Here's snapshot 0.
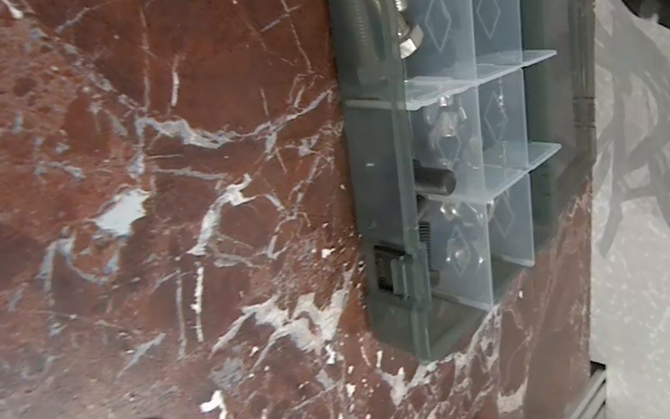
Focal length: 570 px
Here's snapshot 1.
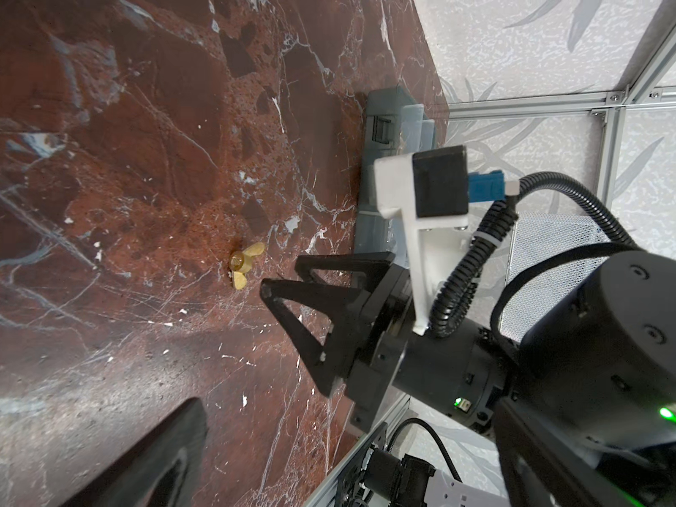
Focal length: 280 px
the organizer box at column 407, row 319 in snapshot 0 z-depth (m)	0.348
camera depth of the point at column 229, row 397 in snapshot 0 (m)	0.312
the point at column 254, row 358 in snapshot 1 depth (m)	0.263
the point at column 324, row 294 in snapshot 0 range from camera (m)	0.349
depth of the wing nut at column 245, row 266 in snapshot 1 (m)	0.222
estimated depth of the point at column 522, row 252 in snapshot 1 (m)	0.648
